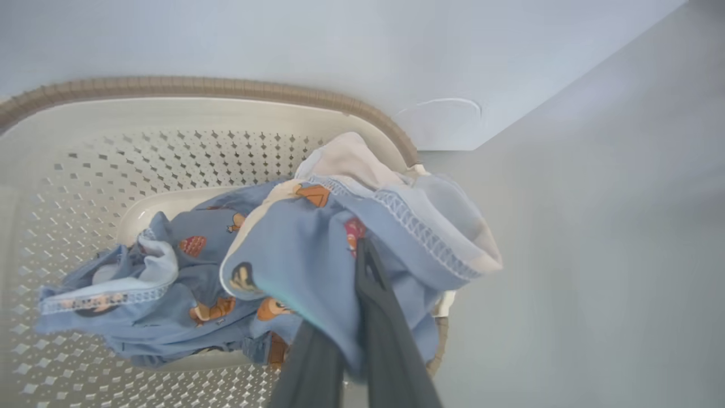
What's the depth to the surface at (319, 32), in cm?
Looks like 15 cm.
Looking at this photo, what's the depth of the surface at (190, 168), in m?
About 0.24 m from the camera.
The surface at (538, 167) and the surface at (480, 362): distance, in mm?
My estimate is 295 mm.
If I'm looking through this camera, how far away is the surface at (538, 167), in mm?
428 mm.
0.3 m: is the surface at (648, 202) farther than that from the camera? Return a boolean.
True
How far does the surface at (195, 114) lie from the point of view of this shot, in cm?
Somewhere near 19 cm.
